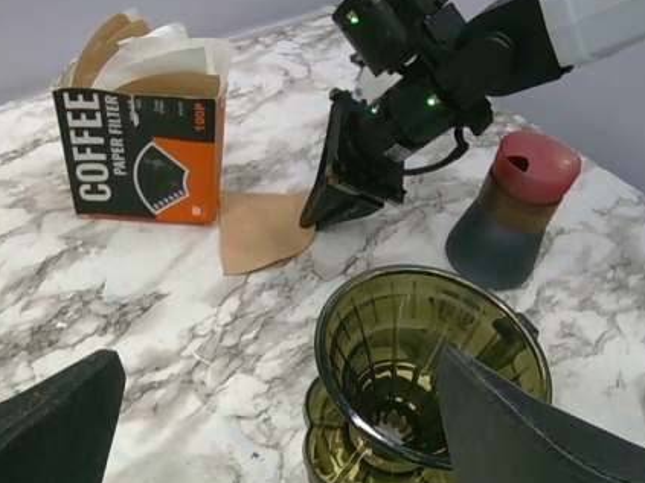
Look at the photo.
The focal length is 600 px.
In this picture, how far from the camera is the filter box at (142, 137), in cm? 52.2
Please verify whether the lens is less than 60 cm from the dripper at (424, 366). yes
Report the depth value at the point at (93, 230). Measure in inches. 22.1
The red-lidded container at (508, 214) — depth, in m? 0.535
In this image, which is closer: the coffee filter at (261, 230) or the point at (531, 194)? point at (531, 194)
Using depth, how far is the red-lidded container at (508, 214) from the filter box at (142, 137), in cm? 32.7
